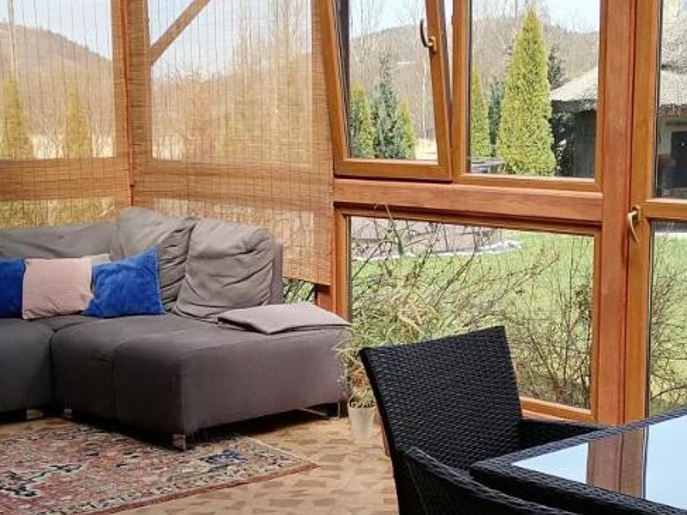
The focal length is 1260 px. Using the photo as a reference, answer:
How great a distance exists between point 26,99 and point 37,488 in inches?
116

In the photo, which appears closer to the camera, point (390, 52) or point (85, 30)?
point (390, 52)

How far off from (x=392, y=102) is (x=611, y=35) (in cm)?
138

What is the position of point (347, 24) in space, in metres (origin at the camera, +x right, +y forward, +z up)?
(0.03, 6.29, 1.15)

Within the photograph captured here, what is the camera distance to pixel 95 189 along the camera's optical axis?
757 cm

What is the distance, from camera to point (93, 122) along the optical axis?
7520 millimetres

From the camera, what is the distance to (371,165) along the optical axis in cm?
618

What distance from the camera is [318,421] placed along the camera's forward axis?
20.1 feet

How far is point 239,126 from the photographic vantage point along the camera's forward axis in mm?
6824

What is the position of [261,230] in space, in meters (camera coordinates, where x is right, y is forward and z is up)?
(-0.40, 6.34, 0.13)

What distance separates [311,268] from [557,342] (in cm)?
157

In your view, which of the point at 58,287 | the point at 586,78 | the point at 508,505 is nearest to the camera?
the point at 508,505

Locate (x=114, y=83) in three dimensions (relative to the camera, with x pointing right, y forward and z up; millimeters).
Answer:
(-1343, 7596, 1021)

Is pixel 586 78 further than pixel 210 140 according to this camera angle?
No

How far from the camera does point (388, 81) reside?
609 centimetres

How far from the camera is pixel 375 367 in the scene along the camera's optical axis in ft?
9.14

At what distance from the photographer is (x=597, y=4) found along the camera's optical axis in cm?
514

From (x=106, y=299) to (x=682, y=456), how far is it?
4.36m

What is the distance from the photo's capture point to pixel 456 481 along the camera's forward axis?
177cm

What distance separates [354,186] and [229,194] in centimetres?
97

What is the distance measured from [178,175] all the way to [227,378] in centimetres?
205

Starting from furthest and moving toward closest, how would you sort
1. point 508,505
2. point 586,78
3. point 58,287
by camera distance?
point 58,287 → point 586,78 → point 508,505
